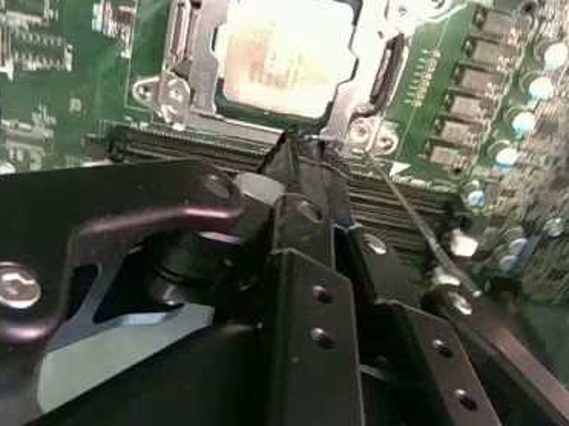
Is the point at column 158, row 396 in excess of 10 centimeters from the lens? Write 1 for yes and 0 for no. 0
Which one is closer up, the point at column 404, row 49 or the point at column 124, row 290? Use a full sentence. Between the point at column 404, row 49 and the point at column 124, row 290, the one closer to the camera is the point at column 124, row 290.
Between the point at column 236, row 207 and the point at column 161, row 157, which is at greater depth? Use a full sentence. Of the pair the point at column 236, row 207 and the point at column 161, row 157, the one farther out is the point at column 161, row 157.
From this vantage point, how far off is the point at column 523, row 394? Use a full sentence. In camera coordinates, the point at column 523, row 394 has a depth of 10.1 centimeters.
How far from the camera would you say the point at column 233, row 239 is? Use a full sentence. The camera is separated from the point at column 233, row 239 by 11.0 centimeters.
